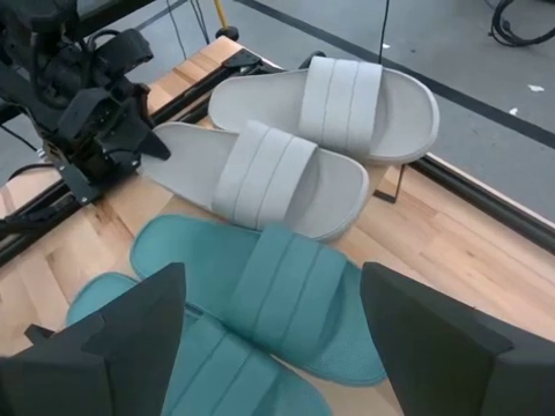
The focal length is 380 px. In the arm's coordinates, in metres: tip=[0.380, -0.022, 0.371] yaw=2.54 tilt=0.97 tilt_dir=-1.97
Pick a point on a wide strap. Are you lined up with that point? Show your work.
Wide strap: at (271, 155)
Where the gripper would land if it went straight down: (347, 410)
Gap right in the picture ~ -0.031 m
Gap up in the picture ~ 0.193 m
Picture right, in the arm's axes = (cos(yaw), sin(yaw)) = (cos(2.54), sin(2.54)) = (-0.824, 0.566)
Picture up, in the arm's axes = (-sin(yaw), cos(yaw)) = (-0.566, -0.824)
Move = gap right * picture right + gap up * picture up = -0.031 * (-0.824, 0.566) + 0.193 * (-0.566, -0.824) = (-0.084, -0.177) m
Goal = tip + move = (0.380, -0.022) + (-0.084, -0.177) = (0.296, -0.199) m
Distance to move = sqrt((-0.084)**2 + (-0.177)**2) = 0.196 m
Lined up (within 0.02 m)? 0.196 >= 0.02, so no
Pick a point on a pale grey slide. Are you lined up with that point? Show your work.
Pale grey slide: at (258, 175)
Where the gripper would land if it went straight down: (347, 410)
Gap right in the picture ~ -0.045 m
Gap up in the picture ~ 0.177 m
Picture right, in the arm's axes = (cos(yaw), sin(yaw)) = (cos(2.54), sin(2.54)) = (-0.824, 0.566)
Picture up, in the arm's axes = (-sin(yaw), cos(yaw)) = (-0.566, -0.824)
Move = gap right * picture right + gap up * picture up = -0.045 * (-0.824, 0.566) + 0.177 * (-0.566, -0.824) = (-0.063, -0.171) m
Goal = tip + move = (0.380, -0.022) + (-0.063, -0.171) = (0.317, -0.193) m
Distance to move = sqrt((-0.063)**2 + (-0.171)**2) = 0.182 m
Lined up (within 0.02 m)? 0.182 >= 0.02, so no
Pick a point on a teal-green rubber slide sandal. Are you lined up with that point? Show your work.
Teal-green rubber slide sandal: at (273, 282)
Where the gripper would land if it went straight down: (347, 410)
Gap right in the picture ~ -0.036 m
Gap up in the picture ~ 0.072 m
Picture right, in the arm's axes = (cos(yaw), sin(yaw)) = (cos(2.54), sin(2.54)) = (-0.824, 0.566)
Picture up, in the arm's axes = (-sin(yaw), cos(yaw)) = (-0.566, -0.824)
Move = gap right * picture right + gap up * picture up = -0.036 * (-0.824, 0.566) + 0.072 * (-0.566, -0.824) = (-0.011, -0.080) m
Goal = tip + move = (0.380, -0.022) + (-0.011, -0.080) = (0.369, -0.102) m
Distance to move = sqrt((-0.011)**2 + (-0.080)**2) = 0.081 m
Lined up (within 0.02 m)? 0.081 >= 0.02, so no
